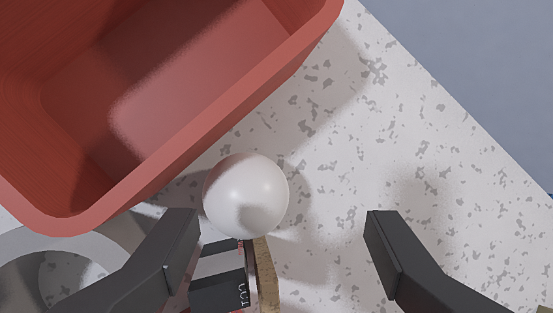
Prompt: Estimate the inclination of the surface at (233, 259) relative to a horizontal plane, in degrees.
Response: 90°

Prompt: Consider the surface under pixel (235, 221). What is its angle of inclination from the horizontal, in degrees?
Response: 26°

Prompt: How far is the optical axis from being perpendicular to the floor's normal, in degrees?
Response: 82°

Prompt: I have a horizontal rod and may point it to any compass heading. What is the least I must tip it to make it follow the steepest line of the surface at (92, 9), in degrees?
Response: 90°

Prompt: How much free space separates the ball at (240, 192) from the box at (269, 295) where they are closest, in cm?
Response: 0.8cm

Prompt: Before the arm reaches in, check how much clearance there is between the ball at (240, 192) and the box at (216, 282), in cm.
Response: 0.8cm

